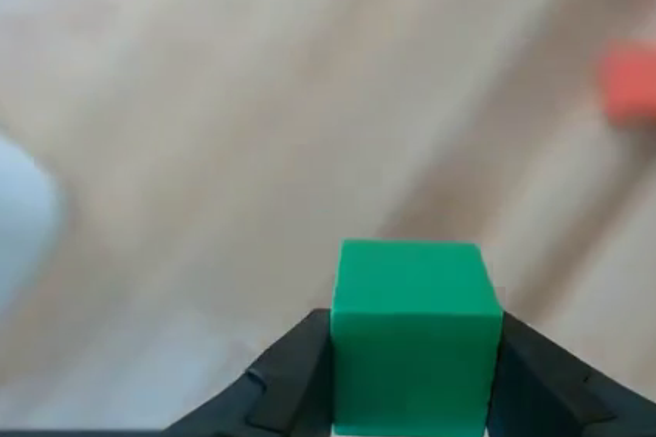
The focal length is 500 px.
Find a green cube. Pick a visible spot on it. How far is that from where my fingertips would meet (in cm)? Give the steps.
Where the fingertips would meet: at (405, 335), depth ~ 11.0 cm
Green cube: at (416, 310), depth ~ 8.7 cm
Ahead = object depth - fingertip depth = 8.7 - 11.0 = -2.3 cm
Right of the fingertips ~ 0.0 cm
Down from the fingertips ~ -0.8 cm
Total distance = sqrt(ahead**2 + right**2 + down**2) = sqrt((-2.3)**2 + 0.0**2 + (-0.8)**2) = 2.4 cm
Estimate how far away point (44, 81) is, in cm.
22.1
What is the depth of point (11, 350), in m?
0.22
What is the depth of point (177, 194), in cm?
22.2
